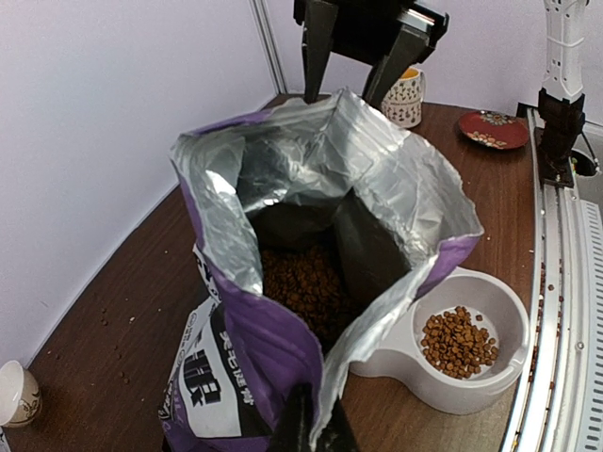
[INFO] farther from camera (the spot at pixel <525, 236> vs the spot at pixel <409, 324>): The spot at pixel <525, 236>
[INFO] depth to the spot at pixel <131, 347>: 40.7 cm
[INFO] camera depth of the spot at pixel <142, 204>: 63.1 cm
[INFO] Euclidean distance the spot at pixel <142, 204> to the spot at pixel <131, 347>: 34.0 cm
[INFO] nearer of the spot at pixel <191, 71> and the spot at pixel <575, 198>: The spot at pixel <575, 198>
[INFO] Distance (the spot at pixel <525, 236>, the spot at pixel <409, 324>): 25.1 cm
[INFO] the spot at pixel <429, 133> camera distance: 61.3 cm
